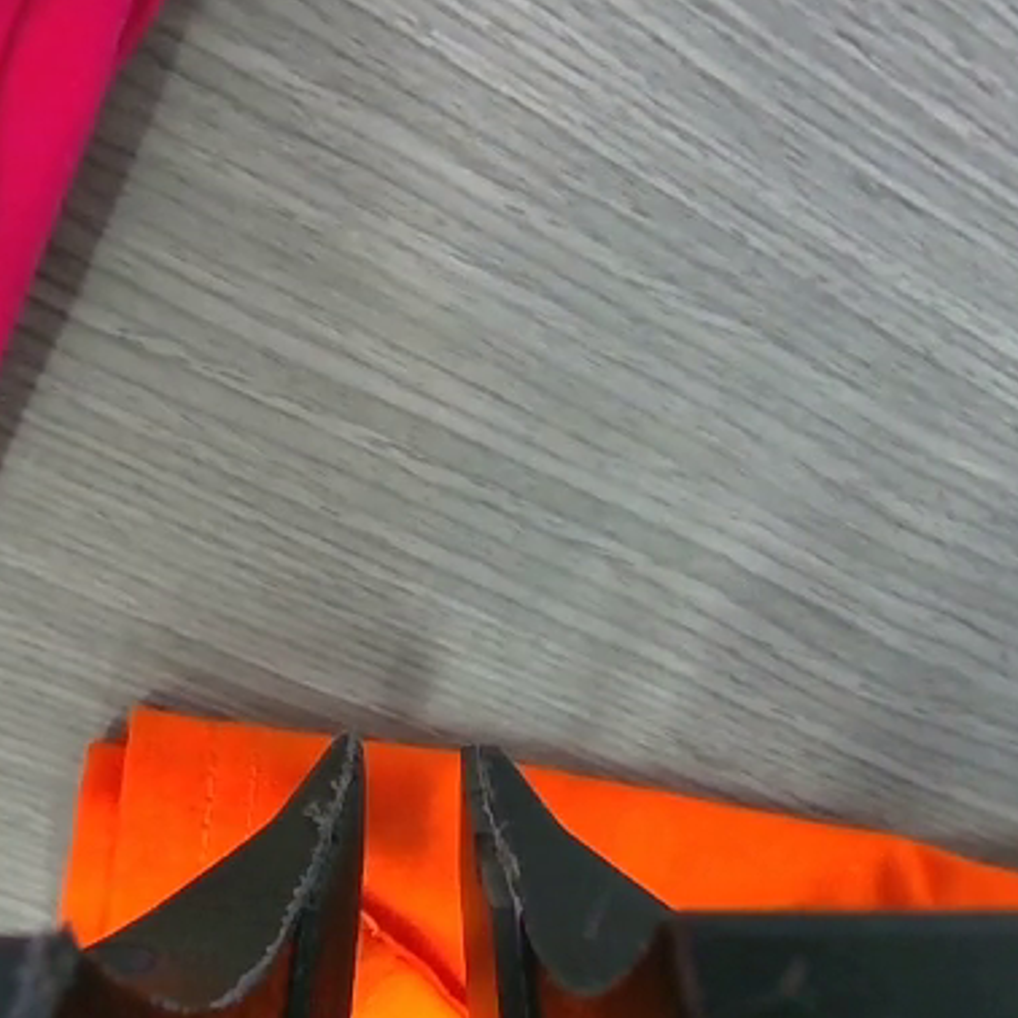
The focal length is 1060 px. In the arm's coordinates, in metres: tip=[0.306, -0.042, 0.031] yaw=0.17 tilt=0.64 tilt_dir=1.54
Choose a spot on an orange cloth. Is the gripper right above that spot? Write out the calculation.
Orange cloth: at (173, 798)
Spot straight below the gripper: (400, 719)
Error right in the picture ~ -0.033 m
Error up in the picture ~ -0.004 m
Picture right, in the arm's axes = (cos(yaw), sin(yaw)) = (cos(0.17), sin(0.17)) = (0.986, 0.169)
Picture up, in the arm's axes = (-sin(yaw), cos(yaw)) = (-0.169, 0.986)
Move = error right * picture right + error up * picture up = -0.033 * (0.986, 0.169) + (-0.004) * (-0.169, 0.986) = (-0.032, -0.010) m
Goal = tip + move = (0.306, -0.042) + (-0.032, -0.010) = (0.274, -0.052) m
Length of the move = sqrt((-0.032)**2 + (-0.010)**2) = 0.034 m
Lined up (within 0.02 m)? 0.034 >= 0.02, so no
